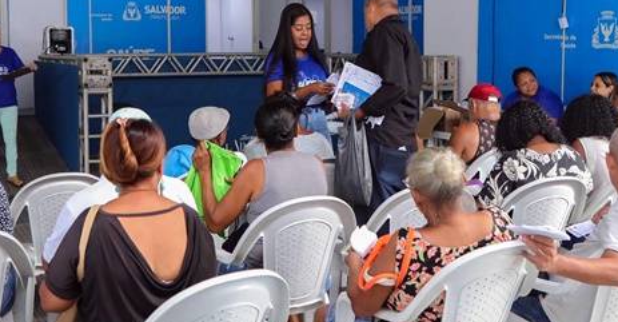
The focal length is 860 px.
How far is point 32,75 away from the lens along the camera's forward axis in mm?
11457

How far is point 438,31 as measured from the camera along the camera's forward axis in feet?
29.6

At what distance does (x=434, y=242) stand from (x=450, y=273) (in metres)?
0.11

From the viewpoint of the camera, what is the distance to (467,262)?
8.07 feet

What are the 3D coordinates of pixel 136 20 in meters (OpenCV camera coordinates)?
(-2.37, -1.93, 11.67)

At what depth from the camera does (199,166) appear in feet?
11.1

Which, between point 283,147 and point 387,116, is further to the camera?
point 387,116

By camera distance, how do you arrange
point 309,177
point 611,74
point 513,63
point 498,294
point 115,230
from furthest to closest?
point 513,63 > point 611,74 > point 309,177 > point 498,294 > point 115,230

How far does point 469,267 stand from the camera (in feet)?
8.14

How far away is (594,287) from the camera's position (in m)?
2.80

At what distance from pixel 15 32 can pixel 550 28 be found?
6895 millimetres

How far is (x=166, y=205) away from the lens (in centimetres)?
233

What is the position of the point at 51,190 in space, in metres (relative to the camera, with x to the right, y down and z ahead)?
(-1.11, 0.13, 3.66)

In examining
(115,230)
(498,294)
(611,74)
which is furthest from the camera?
(611,74)

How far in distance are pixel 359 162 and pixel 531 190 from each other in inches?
40.3

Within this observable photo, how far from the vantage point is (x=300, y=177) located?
3.39 m

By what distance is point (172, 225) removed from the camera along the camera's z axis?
2.31 metres

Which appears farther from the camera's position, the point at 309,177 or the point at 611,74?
the point at 611,74

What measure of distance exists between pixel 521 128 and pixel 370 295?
156cm

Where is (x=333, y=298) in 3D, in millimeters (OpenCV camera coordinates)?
(93, 550, 3494)

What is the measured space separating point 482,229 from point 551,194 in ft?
4.12

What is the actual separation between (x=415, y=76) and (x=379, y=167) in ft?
1.65

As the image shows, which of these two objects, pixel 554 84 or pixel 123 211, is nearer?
pixel 123 211
